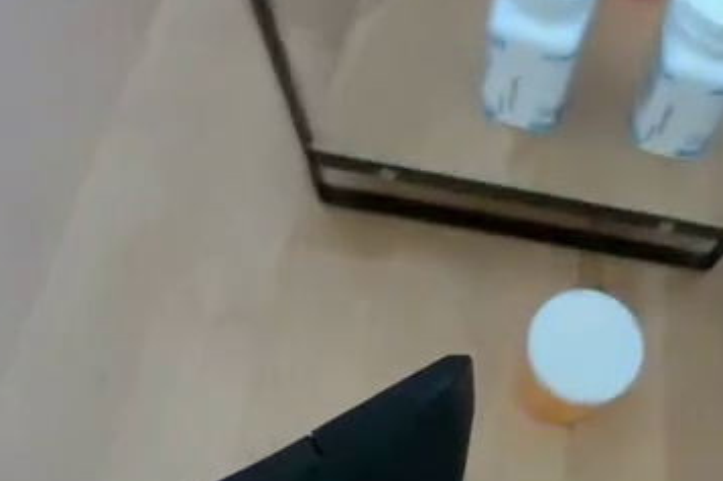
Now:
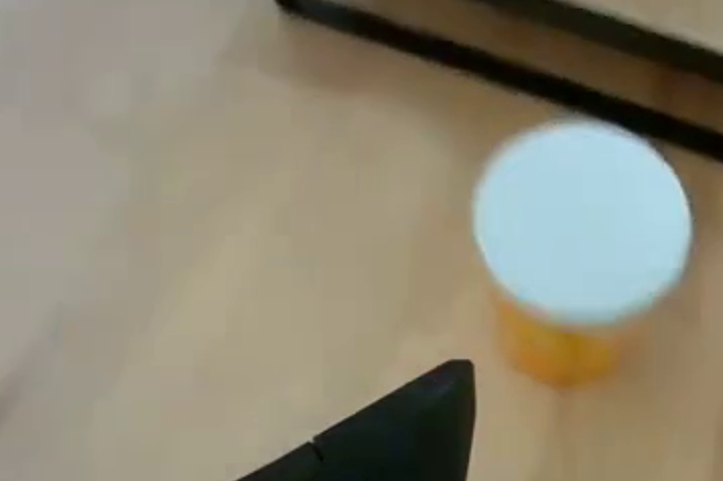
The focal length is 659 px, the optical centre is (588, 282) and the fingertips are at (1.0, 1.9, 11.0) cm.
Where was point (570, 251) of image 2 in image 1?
[584, 370]
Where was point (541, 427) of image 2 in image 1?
[558, 453]
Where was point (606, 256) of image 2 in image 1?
[602, 370]
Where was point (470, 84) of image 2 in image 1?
[460, 233]
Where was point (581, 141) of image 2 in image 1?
[578, 303]
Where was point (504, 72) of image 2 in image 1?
[483, 220]
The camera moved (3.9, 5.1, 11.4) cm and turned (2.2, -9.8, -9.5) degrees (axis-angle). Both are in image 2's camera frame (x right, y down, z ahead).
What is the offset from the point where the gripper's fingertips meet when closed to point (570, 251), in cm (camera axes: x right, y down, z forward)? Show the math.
Same point in image 1: (584, 370)
Lens distortion: small
Corrected for the turn = (584, 370) rotated by (-2.2, 9.8, 9.5) degrees = (681, 405)
Parallax in y = 405 − 251 = 154 px
Pixels from centre = 405 − 282 = 123 px
Depth = (focal length × move down − pixels from centre × move ahead) ÷ parallax = (659 × 5.1 − 123 × 11.4) ÷ 154 = (3360.9 − 1402.2) ÷ 154 = 1958.7 ÷ 154 = 12.7 cm
Right of the camera = (x − centre x) × depth ÷ focal length = (570 − 588) × 12.7 ÷ 659 = -0.3 cm
Down from the camera = (y − centre y) × depth ÷ focal length = (251 − 282) × 12.7 ÷ 659 = -0.6 cm
Offset = (right, down, depth) − fingertips = (-0.3, -0.6, 12.7) − (1.0, 1.9, 11.0) = (-1.3, -2.5, 1.7) cm
Between the fingers? no
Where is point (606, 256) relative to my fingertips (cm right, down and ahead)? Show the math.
Same point in image 1: (602, 370)
Lens distortion: small
Corrected for the turn = (602, 370) rotated by (-2.2, 9.8, 9.5) degrees = (699, 408)
Parallax in y = 408 − 256 = 152 px
Pixels from centre = 408 − 282 = 126 px
Depth = (focal length × move down − pixels from centre × move ahead) ÷ parallax = (659 × 5.1 − 126 × 11.4) ÷ 152 = (3360.9 − 1436.4) ÷ 152 = 1924.5 ÷ 152 = 12.7 cm
Right of the camera = (x − centre x) × depth ÷ focal length = (606 − 588) × 12.7 ÷ 659 = 0.3 cm
Down from the camera = (y − centre y) × depth ÷ focal length = (256 − 282) × 12.7 ÷ 659 = -0.5 cm
Offset = (right, down, depth) − fingertips = (0.3, -0.5, 12.7) − (1.0, 1.9, 11.0) = (-0.7, -2.4, 1.7) cm
Between the fingers? no
